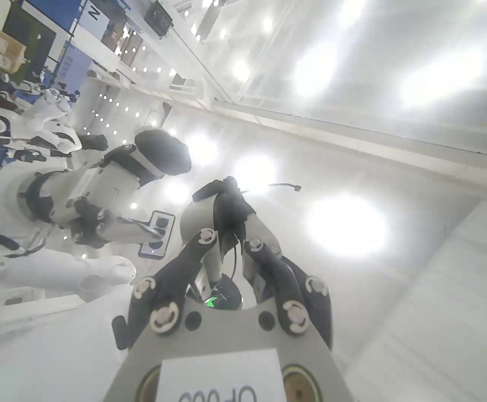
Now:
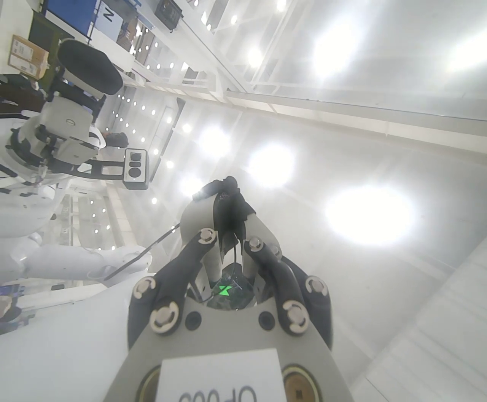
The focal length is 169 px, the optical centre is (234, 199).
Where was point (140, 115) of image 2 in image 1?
[122, 117]
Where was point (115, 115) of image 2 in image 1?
[95, 114]
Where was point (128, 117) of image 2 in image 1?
[109, 117]
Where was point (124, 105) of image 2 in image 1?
[106, 105]
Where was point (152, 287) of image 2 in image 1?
on the gripper
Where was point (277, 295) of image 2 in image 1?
on the gripper
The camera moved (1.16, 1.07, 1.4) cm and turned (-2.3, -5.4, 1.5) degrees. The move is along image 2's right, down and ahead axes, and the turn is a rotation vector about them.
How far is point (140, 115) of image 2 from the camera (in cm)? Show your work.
Same point in image 1: (122, 117)
Lens distortion: small
Without the rotation = (122, 117) rotated by (2.3, 5.4, -1.5) degrees = (140, 116)
Parallax in y = 116 - 115 = 1 px, too small to triangulate
Depth ≈ 638.9 cm
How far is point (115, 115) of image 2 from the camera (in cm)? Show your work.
Same point in image 1: (95, 114)
Lens distortion: small
Without the rotation = (95, 114) rotated by (2.3, 5.4, -1.5) degrees = (115, 115)
Parallax in x = 115 - 115 = 0 px, too small to triangulate
Depth ≈ 691.1 cm
